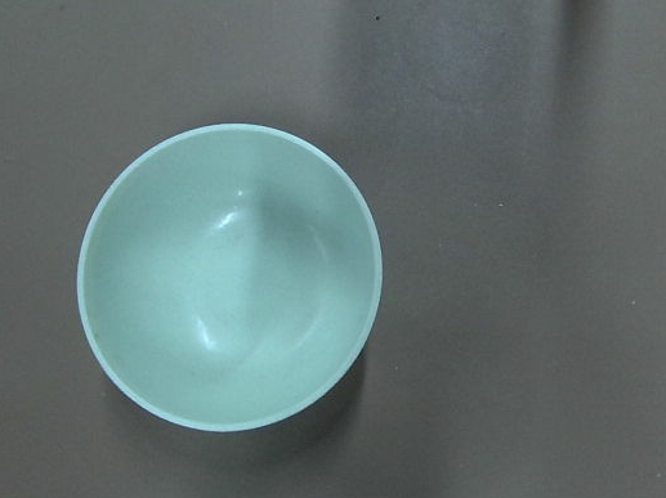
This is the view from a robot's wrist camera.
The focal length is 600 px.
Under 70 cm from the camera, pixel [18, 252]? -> Yes
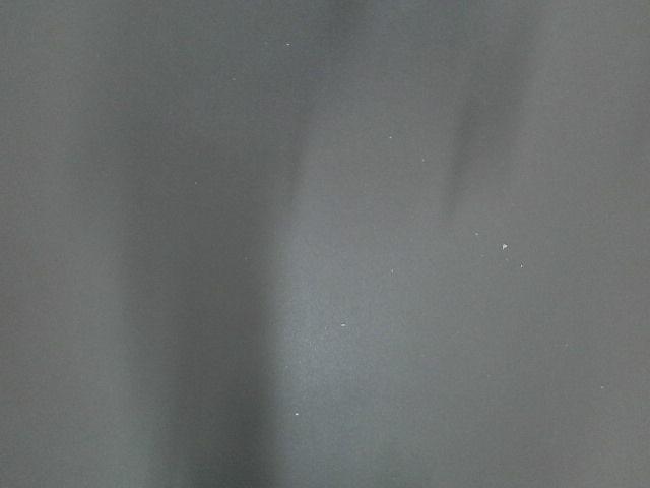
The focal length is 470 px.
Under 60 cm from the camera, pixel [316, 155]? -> Yes
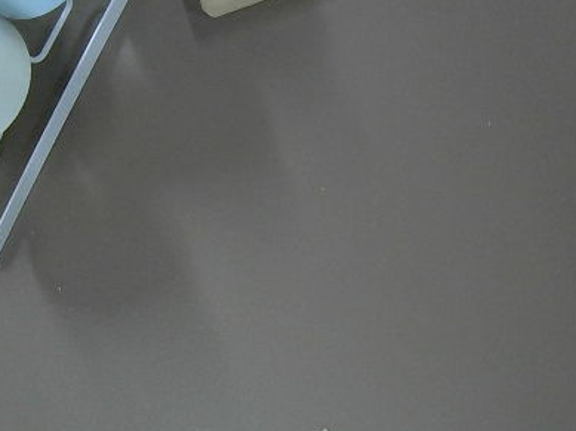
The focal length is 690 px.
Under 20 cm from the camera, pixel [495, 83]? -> No
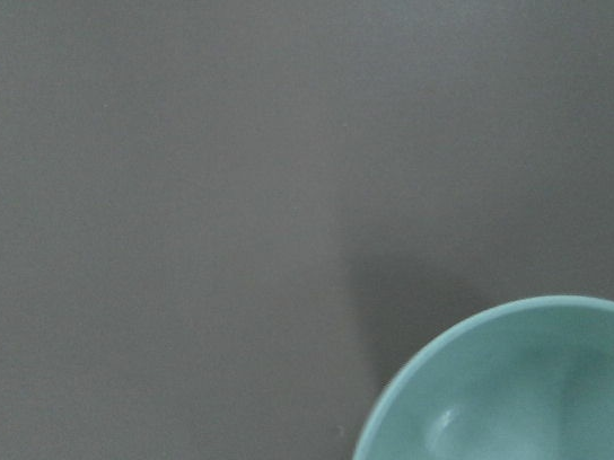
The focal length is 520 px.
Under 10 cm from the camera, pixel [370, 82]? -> No
